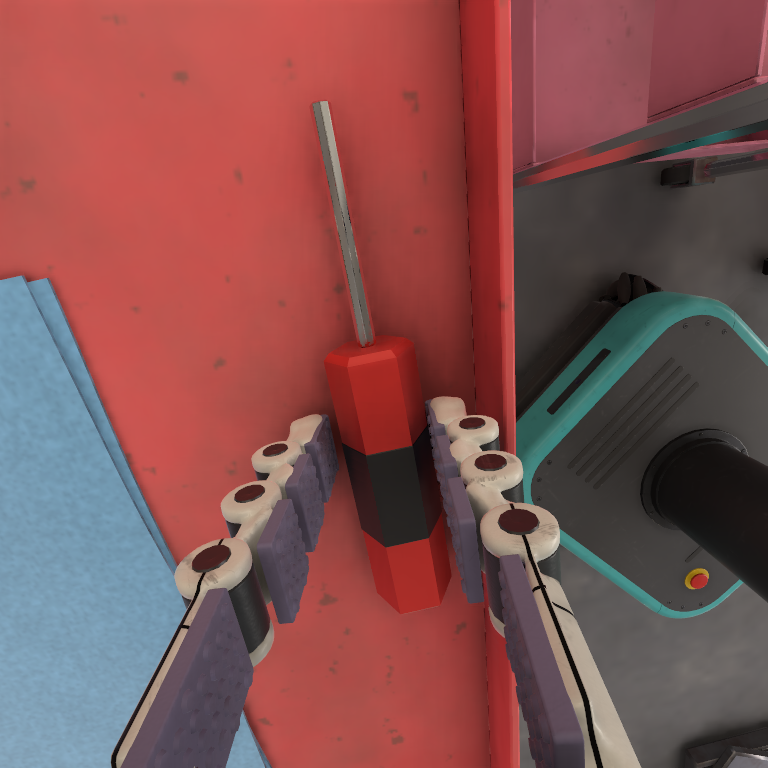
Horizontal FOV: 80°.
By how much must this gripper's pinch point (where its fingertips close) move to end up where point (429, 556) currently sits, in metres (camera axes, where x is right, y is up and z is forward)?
(0.017, -0.036, 0.012)

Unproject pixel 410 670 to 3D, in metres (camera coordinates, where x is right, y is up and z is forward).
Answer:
(0.012, -0.132, 0.209)

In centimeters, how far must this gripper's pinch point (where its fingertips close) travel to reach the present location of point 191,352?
7.4

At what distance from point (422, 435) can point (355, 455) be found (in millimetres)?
23

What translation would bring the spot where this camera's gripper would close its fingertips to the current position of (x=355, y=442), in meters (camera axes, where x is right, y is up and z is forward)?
(-0.008, 0.006, 0.001)

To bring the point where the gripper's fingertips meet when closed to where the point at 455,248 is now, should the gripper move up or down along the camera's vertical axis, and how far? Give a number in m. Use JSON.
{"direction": "up", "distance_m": 0.071}

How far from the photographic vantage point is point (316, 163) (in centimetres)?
14.2

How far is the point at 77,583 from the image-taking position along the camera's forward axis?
17.5 centimetres

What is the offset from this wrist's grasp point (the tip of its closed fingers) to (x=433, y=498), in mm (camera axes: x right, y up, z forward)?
(19, -16, 14)

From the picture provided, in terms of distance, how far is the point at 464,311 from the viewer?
0.161m

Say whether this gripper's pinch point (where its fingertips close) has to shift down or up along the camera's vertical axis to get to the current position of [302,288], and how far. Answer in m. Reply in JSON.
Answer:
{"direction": "up", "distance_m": 0.057}

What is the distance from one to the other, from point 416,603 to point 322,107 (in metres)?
0.163

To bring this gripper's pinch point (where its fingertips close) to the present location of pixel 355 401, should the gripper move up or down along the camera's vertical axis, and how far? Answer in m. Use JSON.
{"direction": "up", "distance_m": 0.019}

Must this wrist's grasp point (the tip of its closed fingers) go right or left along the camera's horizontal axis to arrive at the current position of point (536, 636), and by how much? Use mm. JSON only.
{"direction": "right", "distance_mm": 23}

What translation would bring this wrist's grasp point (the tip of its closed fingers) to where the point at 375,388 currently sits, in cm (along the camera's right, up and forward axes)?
(-0.1, 2.3, -0.9)

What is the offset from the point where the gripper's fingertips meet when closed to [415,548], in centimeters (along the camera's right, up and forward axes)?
(1.2, -3.2, 1.0)

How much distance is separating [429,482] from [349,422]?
0.037m

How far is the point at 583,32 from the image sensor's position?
0.620 metres

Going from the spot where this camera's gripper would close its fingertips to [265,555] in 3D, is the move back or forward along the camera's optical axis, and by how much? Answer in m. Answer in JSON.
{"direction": "back", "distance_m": 0.051}

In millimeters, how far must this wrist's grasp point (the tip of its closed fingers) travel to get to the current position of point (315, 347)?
45
